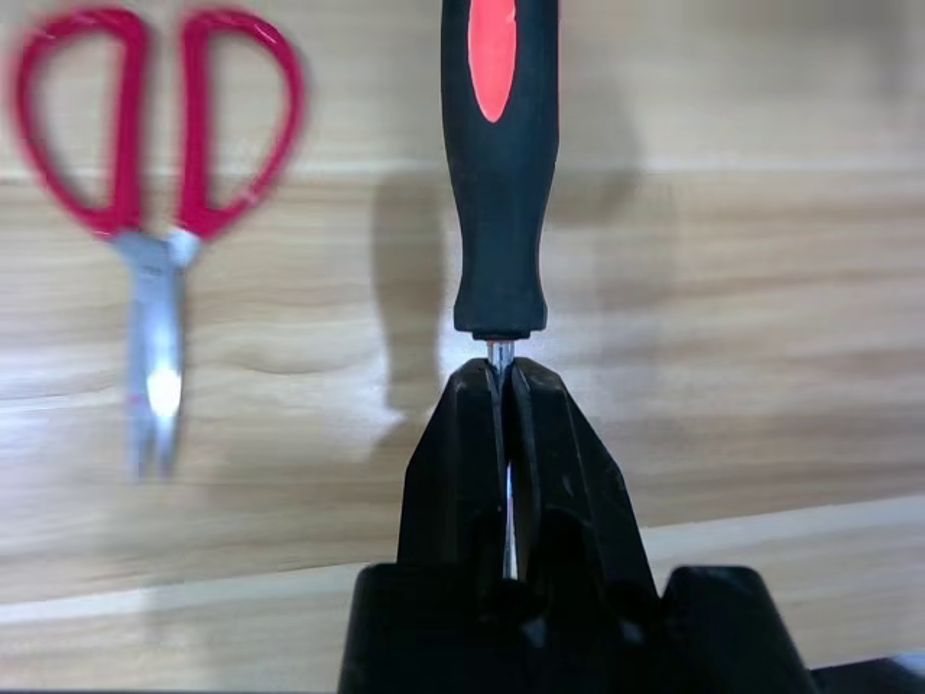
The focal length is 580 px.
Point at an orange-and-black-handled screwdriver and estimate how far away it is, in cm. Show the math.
Location: (499, 161)
Edge pixels: (450, 170), (554, 170)
Apparent span = 554 - 450 = 104 px
Physical span ≈ 2.1 cm
Depth = focal length × physical span / apparent span = 580 × 2.1 / 104 = 11.7 cm
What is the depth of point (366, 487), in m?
0.19
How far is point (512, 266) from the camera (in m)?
0.11
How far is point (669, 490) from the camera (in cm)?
19.7
